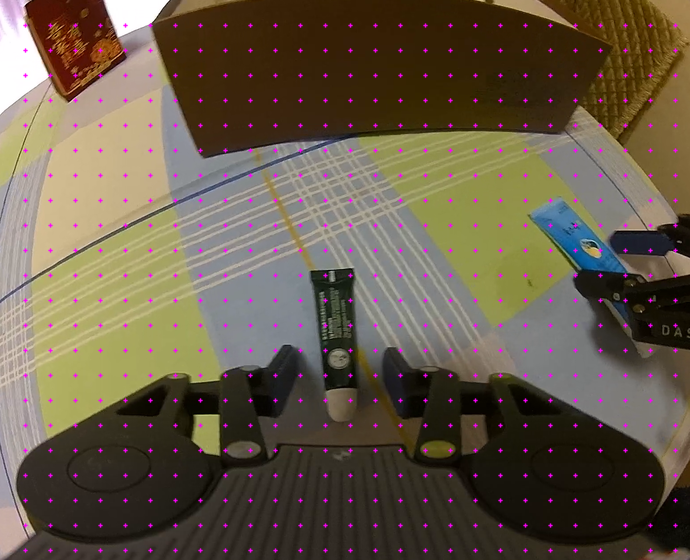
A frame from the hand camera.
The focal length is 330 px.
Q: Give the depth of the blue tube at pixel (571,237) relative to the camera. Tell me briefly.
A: The depth is 19.5 centimetres.
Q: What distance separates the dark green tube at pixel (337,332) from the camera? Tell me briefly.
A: That's 15.0 centimetres.
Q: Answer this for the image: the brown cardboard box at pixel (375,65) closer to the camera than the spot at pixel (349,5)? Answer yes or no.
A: no
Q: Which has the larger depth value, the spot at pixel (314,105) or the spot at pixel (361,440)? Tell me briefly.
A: The spot at pixel (314,105) sits farther back.
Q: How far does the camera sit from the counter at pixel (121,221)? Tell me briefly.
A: 18.8 centimetres.
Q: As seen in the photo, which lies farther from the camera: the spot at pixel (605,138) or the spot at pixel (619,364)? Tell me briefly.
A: The spot at pixel (605,138).
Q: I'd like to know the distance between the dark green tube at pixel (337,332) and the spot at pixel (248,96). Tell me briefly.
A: About 14.3 centimetres.
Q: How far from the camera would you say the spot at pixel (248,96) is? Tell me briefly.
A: The camera is 16.9 centimetres from the spot at pixel (248,96).
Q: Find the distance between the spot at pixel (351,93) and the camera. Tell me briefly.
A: Looks like 18.2 centimetres.
